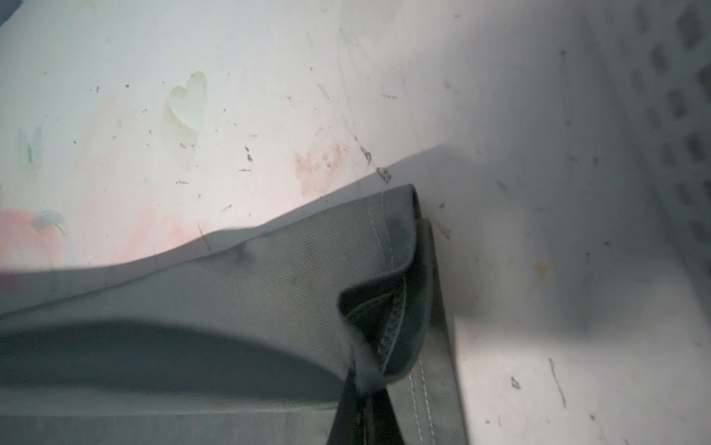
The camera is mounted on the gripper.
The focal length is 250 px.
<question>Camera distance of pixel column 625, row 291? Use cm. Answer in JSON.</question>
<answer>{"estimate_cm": 9}</answer>
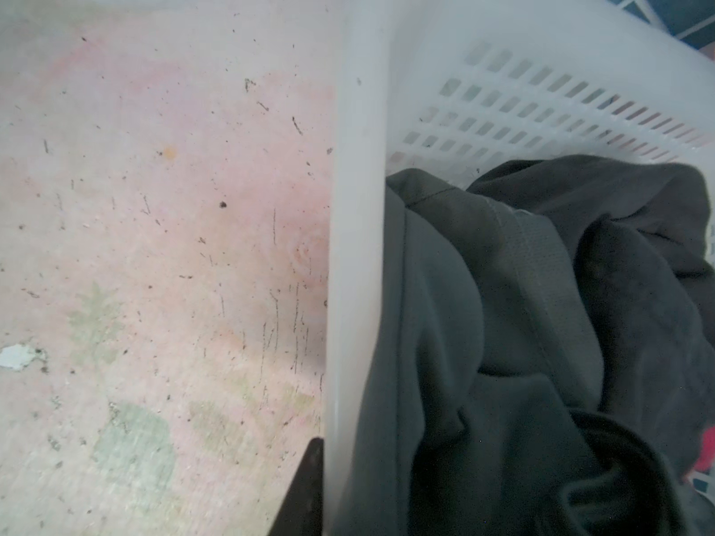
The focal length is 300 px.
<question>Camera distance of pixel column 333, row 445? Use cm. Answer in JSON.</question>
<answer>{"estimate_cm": 7}</answer>
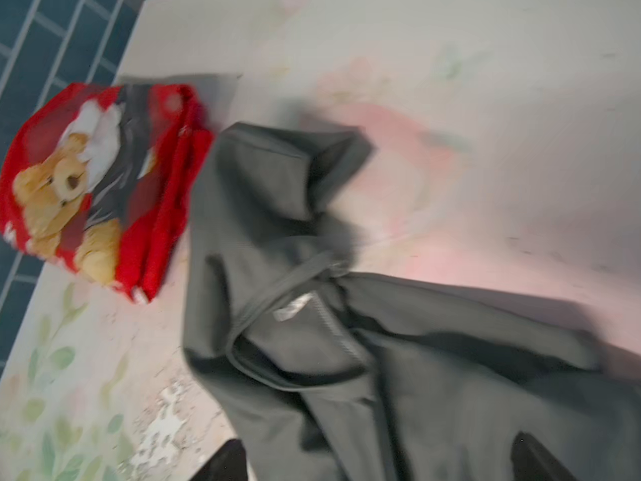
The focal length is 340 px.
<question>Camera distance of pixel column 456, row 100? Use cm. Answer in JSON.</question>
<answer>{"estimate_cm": 27}</answer>
